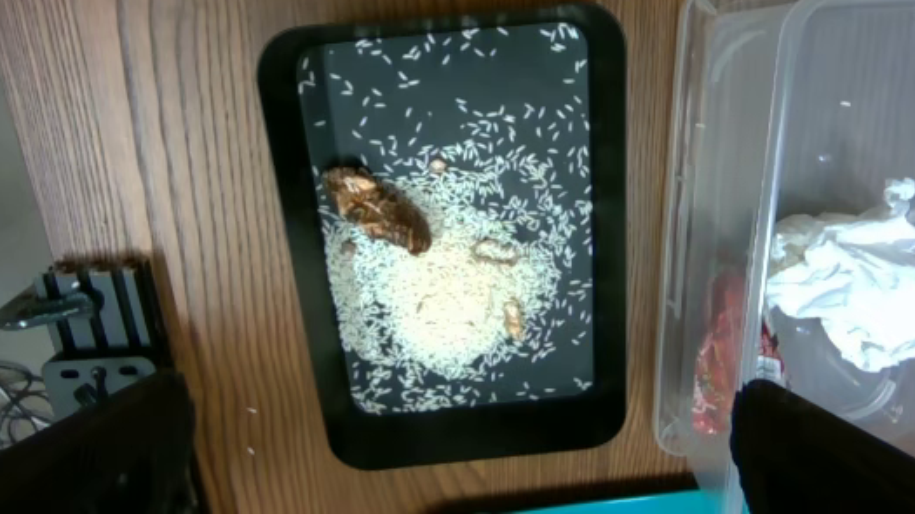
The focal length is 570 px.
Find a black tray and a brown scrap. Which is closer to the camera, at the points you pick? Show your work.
Black tray: pixel (565, 420), depth ≈ 39.2 cm
Brown scrap: pixel (372, 206), depth ≈ 32.7 cm
Compare the depths: 32.7 < 39.2
Closer to the camera: brown scrap
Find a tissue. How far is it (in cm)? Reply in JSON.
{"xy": [853, 262], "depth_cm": 30.9}
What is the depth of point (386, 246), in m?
0.349
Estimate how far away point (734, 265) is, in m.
0.312
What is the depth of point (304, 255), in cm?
34.6
